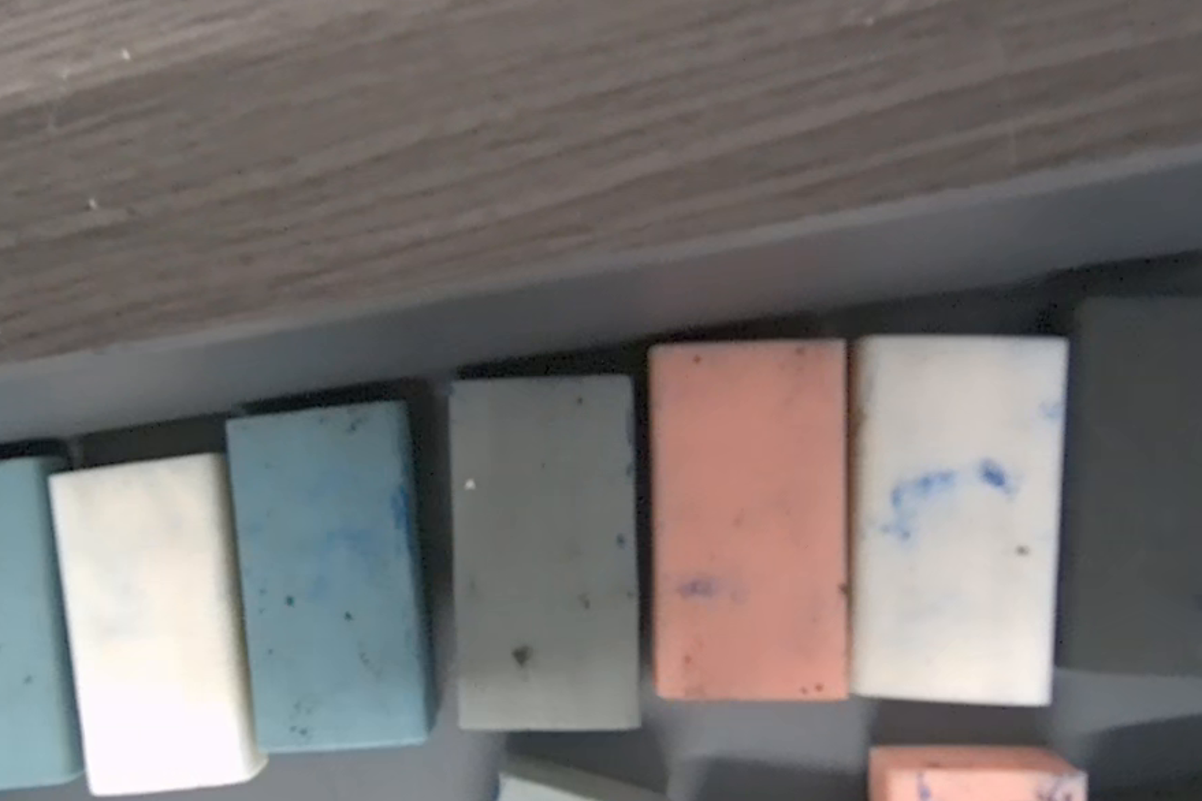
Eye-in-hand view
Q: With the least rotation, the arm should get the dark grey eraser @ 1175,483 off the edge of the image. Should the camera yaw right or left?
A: left
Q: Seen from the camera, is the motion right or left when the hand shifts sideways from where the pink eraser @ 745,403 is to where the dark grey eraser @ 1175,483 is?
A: right
